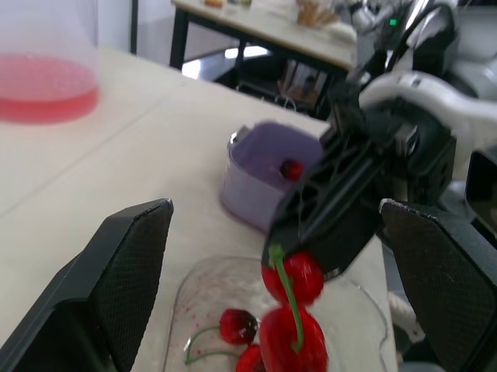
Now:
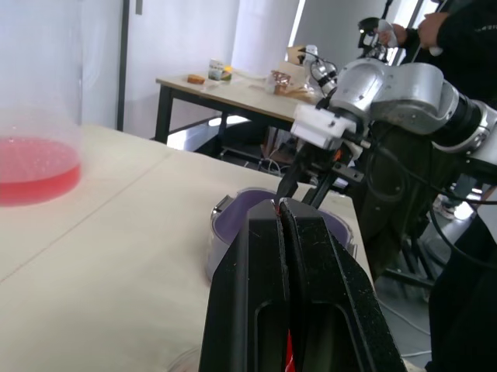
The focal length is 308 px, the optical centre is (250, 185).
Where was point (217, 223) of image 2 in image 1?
[234, 152]
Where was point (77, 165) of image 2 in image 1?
[95, 88]
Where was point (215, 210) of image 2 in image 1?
[232, 140]
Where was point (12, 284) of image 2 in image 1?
[43, 197]
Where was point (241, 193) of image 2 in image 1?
[258, 125]
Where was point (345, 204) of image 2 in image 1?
hidden
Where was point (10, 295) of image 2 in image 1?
[43, 206]
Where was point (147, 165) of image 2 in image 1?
[163, 92]
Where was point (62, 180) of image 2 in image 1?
[81, 103]
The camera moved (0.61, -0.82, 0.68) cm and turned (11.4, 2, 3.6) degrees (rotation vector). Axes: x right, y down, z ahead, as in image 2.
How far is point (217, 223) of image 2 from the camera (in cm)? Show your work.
Match in image 1: (234, 152)
Lens distortion: small
Without the rotation = (234, 152) rotated by (-11.4, -2, -3.6) degrees = (223, 215)
Disparity in y = 215 - 223 = -8 px, too small to triangulate
Depth by eye ≈ 32.2 cm
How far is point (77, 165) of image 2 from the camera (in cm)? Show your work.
Match in image 1: (95, 88)
Lens distortion: small
Without the rotation = (95, 88) rotated by (-11.4, -2, -3.6) degrees = (84, 161)
Disparity in x = 84 - 77 = 7 px, too small to triangulate
Depth by eye ≈ 46.4 cm
